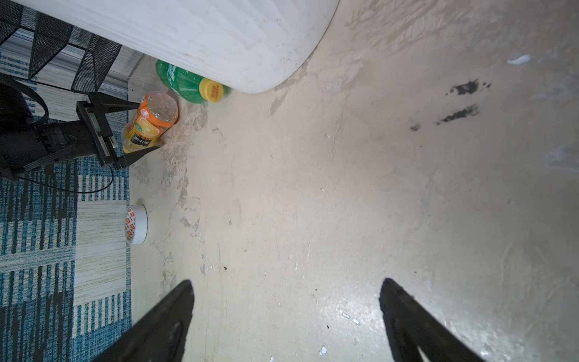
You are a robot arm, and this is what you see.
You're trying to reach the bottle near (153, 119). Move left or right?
Hmm, left.
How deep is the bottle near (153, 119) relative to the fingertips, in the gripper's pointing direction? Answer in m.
0.319 m.
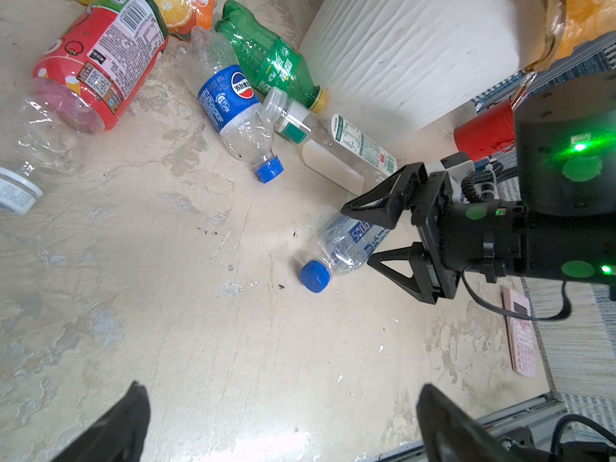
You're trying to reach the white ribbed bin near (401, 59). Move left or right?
Hmm, right.
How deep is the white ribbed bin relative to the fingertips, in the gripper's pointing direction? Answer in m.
0.295 m.
